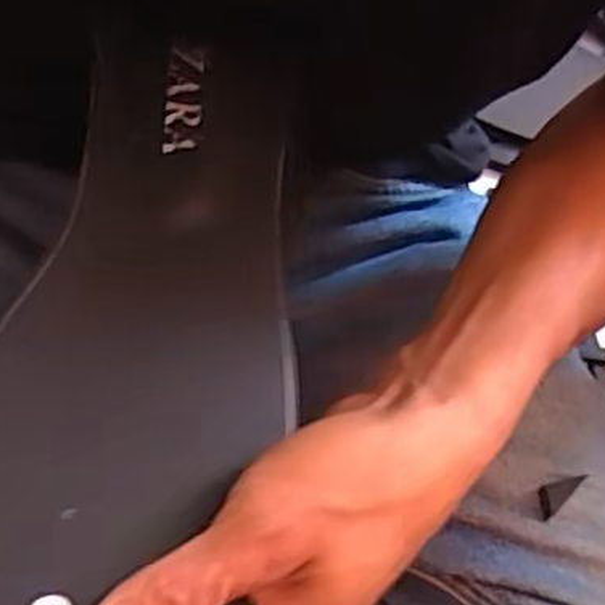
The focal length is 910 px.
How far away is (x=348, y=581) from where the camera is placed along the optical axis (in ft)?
0.832

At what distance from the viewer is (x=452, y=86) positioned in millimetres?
354

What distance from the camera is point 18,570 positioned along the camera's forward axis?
25.8 centimetres

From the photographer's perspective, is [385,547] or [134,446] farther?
[134,446]

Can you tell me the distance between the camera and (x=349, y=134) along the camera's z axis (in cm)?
37.8

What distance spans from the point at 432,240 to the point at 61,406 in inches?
9.29

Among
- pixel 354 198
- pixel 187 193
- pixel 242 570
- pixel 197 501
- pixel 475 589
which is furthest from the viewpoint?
pixel 354 198

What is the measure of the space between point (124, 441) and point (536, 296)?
0.464ft

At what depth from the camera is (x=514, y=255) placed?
31.8 cm

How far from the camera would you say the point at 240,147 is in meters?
0.329

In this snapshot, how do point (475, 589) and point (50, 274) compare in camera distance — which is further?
point (475, 589)

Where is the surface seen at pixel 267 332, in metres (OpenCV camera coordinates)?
(-0.012, 0.010, 0.307)

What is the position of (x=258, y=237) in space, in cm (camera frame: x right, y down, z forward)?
(-1.5, -2.3, 31.8)

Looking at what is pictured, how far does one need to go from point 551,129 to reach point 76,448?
22.0 cm

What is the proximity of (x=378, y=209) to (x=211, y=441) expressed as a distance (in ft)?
0.646

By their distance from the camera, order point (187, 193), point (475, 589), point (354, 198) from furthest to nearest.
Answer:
point (354, 198) > point (475, 589) > point (187, 193)

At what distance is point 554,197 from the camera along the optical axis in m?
0.330

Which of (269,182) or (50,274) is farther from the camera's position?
(269,182)

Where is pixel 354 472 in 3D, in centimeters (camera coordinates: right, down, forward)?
(1.5, 4.8, 25.6)

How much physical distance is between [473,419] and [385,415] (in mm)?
27

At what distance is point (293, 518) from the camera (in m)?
0.251

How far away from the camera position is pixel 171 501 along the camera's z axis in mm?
275

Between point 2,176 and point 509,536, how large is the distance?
0.898ft
